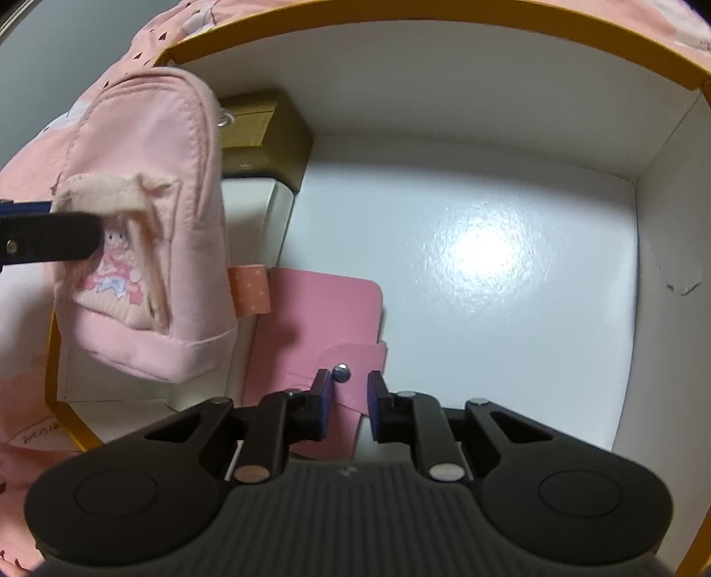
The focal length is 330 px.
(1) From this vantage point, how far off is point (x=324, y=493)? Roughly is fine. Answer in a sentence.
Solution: Point (x=324, y=493) has a depth from the camera of 5 cm.
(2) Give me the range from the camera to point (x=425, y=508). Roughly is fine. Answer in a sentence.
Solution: The distance from the camera to point (x=425, y=508) is 5 cm.
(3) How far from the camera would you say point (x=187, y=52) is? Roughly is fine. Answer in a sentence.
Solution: The camera is separated from point (x=187, y=52) by 15 cm.
